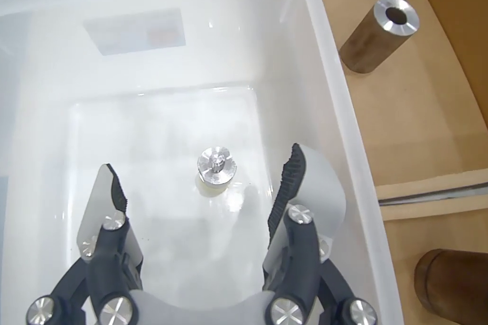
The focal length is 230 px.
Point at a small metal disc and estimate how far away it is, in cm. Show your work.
Position in the image: (216, 166)
Opposite edges: (207, 149), (225, 184)
Size in the image = √((225 − 207)² + (184 − 149)²) = 39 px
Actual size ≈ 2.5 cm
Depth = focal length × actual size ÷ size in the image = 230 × 2.5 ÷ 39 = 14.7 cm
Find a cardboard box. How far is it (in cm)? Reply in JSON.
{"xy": [442, 108], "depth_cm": 19.7}
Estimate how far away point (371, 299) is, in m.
0.081
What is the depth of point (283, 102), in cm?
15.7
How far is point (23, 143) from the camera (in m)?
0.163
